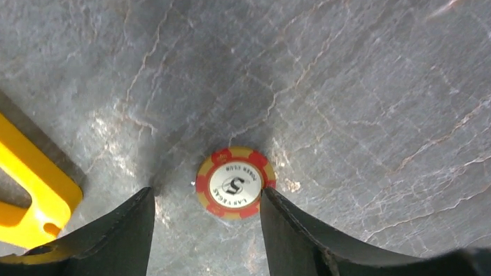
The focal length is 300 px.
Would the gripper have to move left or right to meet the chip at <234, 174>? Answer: From what I can see, right.
